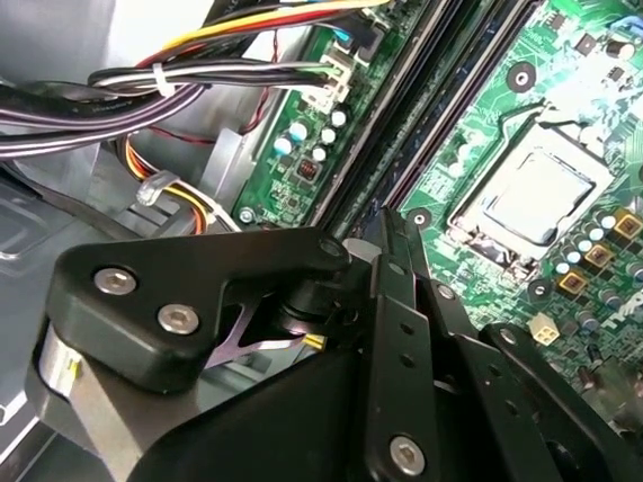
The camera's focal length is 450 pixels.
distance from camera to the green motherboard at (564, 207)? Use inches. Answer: 8.0
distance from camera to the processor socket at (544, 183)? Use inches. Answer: 7.8
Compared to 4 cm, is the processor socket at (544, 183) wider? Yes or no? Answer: Yes
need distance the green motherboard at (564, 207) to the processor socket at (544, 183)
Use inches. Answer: 0.6
